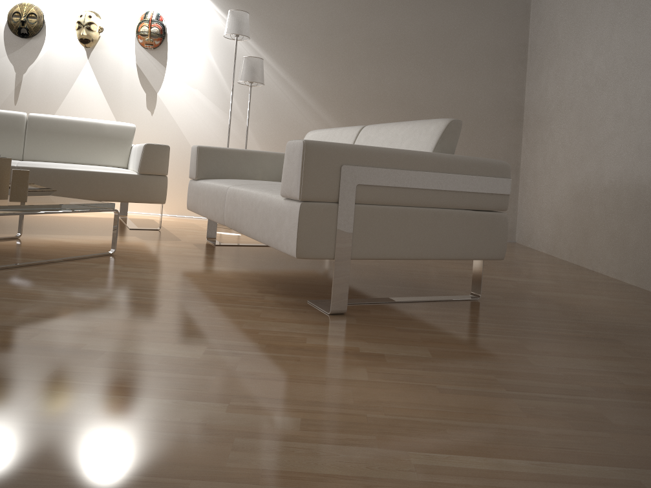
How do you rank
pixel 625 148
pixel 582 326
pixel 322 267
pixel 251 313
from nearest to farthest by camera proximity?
pixel 251 313 → pixel 582 326 → pixel 322 267 → pixel 625 148

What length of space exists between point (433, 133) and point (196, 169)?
1.54 m

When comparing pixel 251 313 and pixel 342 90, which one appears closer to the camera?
pixel 251 313

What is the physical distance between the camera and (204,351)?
1493mm

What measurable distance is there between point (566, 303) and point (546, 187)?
2047 mm

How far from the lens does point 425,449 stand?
3.50 feet

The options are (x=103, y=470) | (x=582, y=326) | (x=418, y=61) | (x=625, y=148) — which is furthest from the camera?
(x=418, y=61)

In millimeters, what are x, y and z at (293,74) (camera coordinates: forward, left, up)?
(4747, 275, 1458)

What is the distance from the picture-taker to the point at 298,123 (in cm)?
480

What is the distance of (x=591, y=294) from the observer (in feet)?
8.91

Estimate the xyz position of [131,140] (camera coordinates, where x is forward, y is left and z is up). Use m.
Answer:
(4.17, 1.45, 0.77)

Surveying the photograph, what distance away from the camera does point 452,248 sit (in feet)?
6.98

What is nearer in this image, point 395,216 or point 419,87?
point 395,216

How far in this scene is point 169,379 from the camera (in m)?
1.29

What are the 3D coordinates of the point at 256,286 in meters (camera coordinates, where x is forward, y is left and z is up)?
(2.32, 0.27, -0.16)

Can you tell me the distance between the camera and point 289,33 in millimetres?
4702

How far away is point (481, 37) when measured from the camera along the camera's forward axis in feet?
15.4

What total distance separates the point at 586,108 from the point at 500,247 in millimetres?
1970

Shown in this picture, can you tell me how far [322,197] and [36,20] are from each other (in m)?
4.12

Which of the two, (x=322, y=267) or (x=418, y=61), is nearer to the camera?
(x=322, y=267)

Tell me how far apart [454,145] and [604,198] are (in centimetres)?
161

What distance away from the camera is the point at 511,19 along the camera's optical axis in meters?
4.69

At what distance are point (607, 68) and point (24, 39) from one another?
4.61 meters
